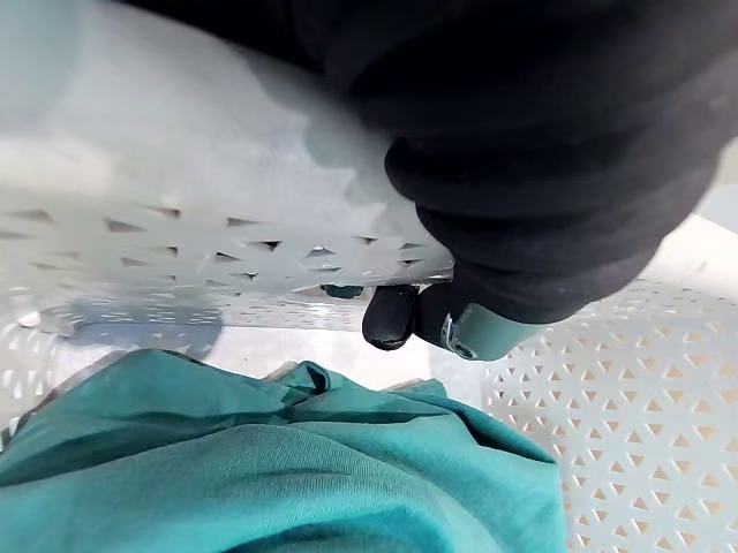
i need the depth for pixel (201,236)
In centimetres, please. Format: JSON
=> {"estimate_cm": 8.7}
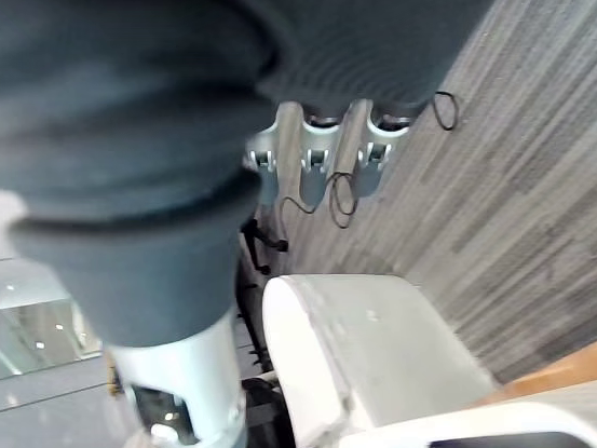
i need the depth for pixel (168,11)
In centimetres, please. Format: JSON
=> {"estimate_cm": 3.9}
